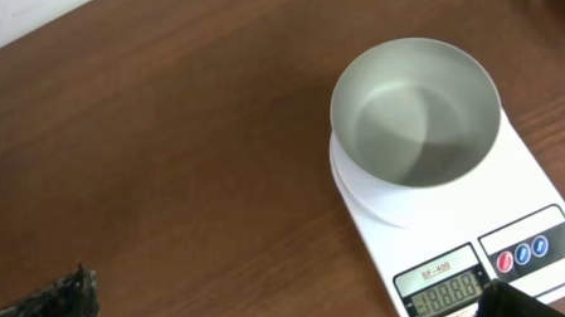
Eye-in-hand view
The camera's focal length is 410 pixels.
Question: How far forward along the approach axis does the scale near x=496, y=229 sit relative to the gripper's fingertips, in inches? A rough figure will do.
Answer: 7 inches.

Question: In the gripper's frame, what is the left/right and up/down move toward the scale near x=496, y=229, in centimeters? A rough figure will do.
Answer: 16 centimeters right and 12 centimeters down.

